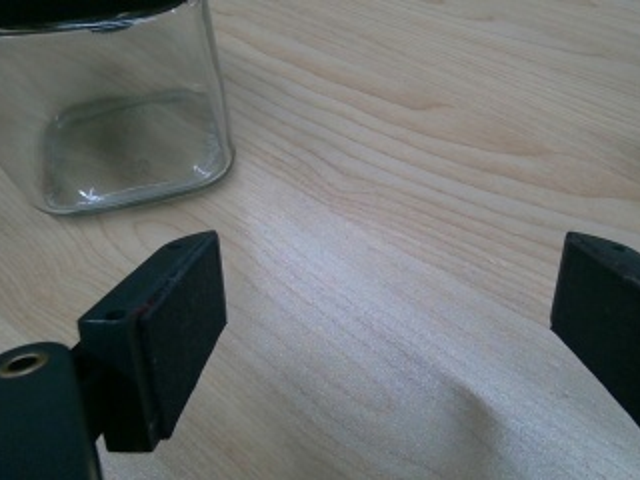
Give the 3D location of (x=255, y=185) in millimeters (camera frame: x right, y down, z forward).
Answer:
(-24, -21, 165)

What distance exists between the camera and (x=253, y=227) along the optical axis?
15.3 cm

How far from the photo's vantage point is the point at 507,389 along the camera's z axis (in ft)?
0.38

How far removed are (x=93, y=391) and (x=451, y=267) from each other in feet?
0.36

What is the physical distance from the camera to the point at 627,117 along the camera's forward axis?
0.19 m

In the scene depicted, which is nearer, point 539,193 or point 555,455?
point 555,455

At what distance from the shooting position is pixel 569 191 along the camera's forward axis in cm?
16.3

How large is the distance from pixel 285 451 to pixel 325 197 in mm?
87

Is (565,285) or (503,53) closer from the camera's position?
(565,285)

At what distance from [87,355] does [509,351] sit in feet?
0.35

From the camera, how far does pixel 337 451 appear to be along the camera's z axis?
0.355ft

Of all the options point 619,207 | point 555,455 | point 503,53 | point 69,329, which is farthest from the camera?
point 503,53

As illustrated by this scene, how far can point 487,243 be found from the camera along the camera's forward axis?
14.8 cm

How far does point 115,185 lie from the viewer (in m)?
0.17

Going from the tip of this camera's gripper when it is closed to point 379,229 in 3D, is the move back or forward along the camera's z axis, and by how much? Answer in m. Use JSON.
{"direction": "forward", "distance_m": 0.041}

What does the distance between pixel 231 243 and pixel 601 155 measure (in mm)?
157

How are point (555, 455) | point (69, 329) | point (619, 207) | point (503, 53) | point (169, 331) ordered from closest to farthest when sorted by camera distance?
point (169, 331), point (555, 455), point (69, 329), point (619, 207), point (503, 53)

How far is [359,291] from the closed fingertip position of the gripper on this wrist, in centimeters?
2.7

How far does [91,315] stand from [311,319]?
0.07 m

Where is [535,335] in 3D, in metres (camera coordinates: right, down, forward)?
(0.065, 0.029, 0.126)

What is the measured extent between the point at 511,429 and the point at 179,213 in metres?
0.12

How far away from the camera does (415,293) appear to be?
0.446ft

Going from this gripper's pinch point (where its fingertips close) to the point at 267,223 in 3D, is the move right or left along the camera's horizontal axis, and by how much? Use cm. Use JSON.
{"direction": "left", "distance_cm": 3.6}

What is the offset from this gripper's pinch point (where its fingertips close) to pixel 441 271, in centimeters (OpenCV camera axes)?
(2.2, 0.4, 2.9)

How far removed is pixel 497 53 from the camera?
225 mm

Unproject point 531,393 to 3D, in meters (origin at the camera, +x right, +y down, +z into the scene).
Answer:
(0.058, 0.042, 0.116)

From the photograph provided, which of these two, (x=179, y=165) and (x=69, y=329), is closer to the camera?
(x=69, y=329)
